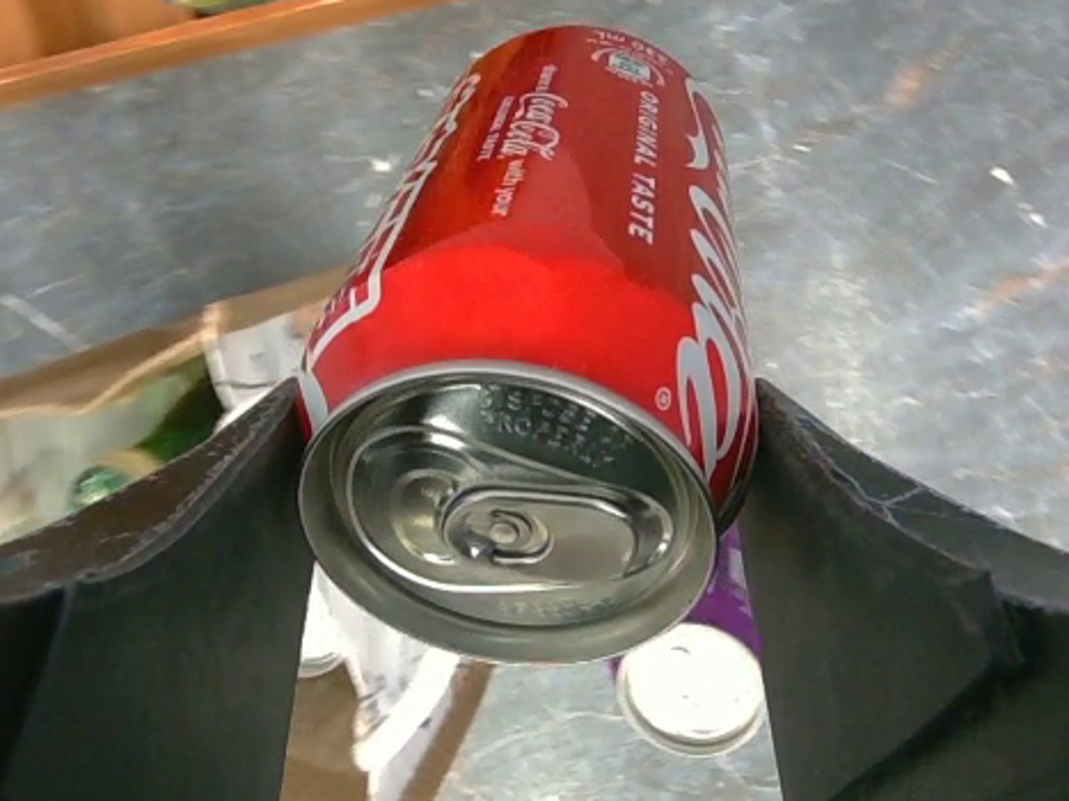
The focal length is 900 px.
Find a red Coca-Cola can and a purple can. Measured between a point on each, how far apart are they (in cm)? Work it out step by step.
Red Coca-Cola can: at (529, 397), depth ≈ 10.4 cm
Purple can: at (687, 687), depth ≈ 33.2 cm
Offset across the image ≈ 14.3 cm
Depth offset = 33.2 - 10.4 = 22.8 cm
Straight-line distance = √(offset across the image² + depth offset²) = √(14.3² + 22.8²) = 26.9 cm
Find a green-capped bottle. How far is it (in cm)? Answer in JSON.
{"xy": [188, 424], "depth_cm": 38.0}
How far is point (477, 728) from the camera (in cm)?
48.1
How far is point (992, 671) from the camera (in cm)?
6.2
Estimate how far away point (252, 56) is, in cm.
45.1
